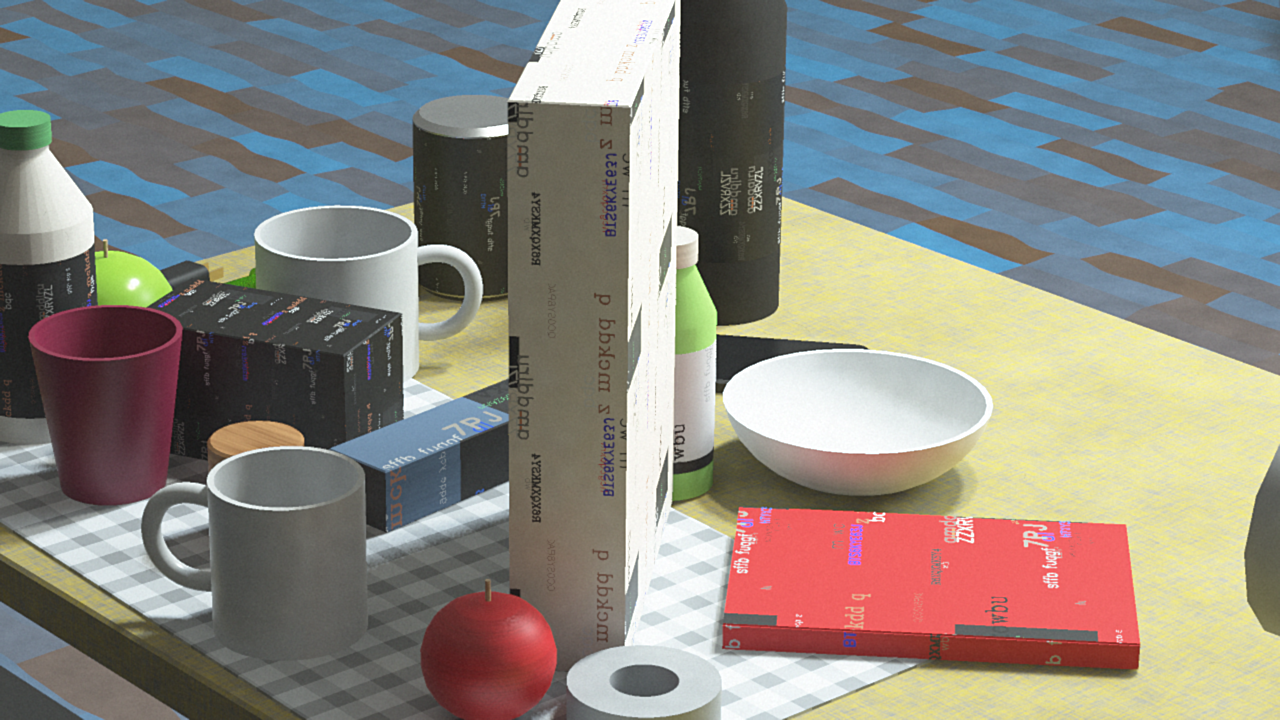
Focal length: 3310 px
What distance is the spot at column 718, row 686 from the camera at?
4.9 ft from the camera.
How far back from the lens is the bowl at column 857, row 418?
About 5.9 ft from the camera.
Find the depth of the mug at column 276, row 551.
About 5.0 ft.
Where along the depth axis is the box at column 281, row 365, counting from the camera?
Looks like 5.7 ft.
